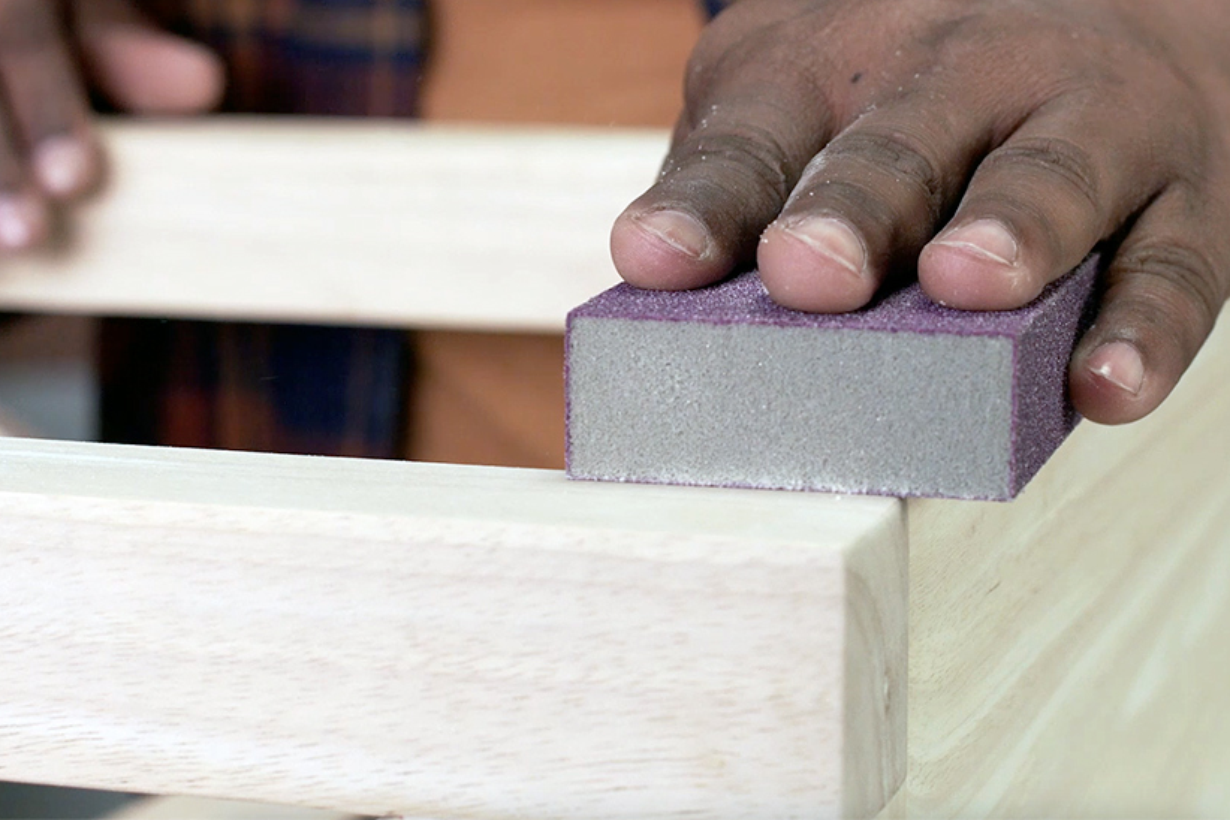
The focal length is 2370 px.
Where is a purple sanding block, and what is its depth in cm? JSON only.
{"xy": [819, 389], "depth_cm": 36.2}
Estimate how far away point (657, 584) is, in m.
0.343
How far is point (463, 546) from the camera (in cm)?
34.7
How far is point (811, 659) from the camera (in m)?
0.340
